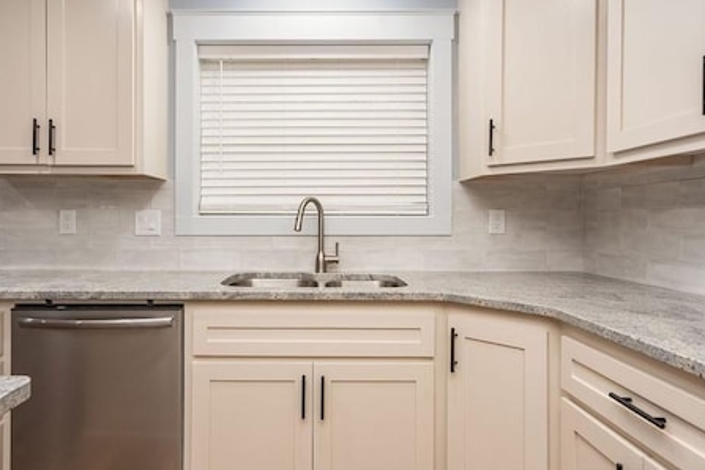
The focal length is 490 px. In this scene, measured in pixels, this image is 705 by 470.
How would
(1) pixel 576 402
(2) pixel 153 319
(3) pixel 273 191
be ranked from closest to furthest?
(1) pixel 576 402 → (2) pixel 153 319 → (3) pixel 273 191

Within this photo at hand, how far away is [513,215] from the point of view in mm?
2465

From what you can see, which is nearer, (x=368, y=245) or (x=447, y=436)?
(x=447, y=436)

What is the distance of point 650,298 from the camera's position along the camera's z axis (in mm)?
1674

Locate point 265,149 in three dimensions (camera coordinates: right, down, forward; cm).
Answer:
(-44, -43, 246)

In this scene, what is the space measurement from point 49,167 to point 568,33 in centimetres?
211

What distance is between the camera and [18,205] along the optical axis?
230cm

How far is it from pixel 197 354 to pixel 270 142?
1.15 meters

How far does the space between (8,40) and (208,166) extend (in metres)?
0.96

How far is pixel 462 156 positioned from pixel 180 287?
4.55 feet

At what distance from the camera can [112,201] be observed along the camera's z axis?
2.33 meters

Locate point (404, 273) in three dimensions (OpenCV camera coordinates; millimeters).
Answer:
(244, 187, 2388)

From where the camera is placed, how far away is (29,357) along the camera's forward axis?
5.54 feet

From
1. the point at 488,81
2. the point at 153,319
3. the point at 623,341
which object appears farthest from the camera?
the point at 488,81

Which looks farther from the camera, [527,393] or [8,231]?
[8,231]

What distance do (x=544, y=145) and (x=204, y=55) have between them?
1.62 m

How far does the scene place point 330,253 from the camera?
239cm

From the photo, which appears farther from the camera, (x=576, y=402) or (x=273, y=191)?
(x=273, y=191)

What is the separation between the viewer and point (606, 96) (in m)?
1.77

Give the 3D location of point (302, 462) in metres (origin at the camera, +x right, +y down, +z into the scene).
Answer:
(-0.19, 0.83, 1.78)

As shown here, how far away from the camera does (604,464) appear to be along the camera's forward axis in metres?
1.28

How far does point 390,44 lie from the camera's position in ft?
7.99

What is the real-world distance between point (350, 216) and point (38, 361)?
1.43 m
